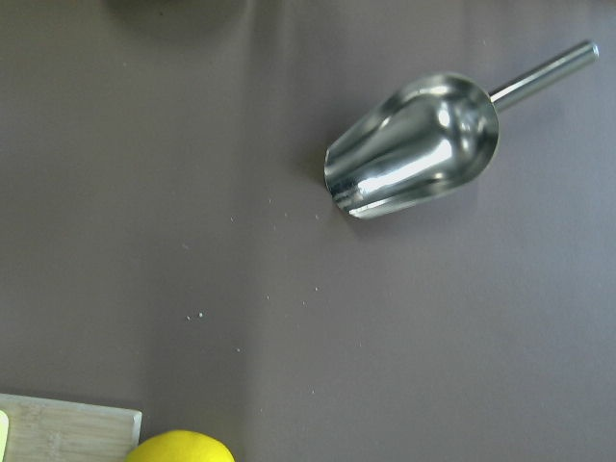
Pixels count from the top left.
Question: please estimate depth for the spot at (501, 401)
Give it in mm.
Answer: 385 mm

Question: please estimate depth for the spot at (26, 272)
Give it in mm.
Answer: 387 mm

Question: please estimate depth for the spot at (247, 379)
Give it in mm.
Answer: 383 mm

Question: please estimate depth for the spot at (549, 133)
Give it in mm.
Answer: 410 mm

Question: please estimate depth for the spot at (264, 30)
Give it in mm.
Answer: 414 mm

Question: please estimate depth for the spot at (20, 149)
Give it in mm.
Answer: 398 mm

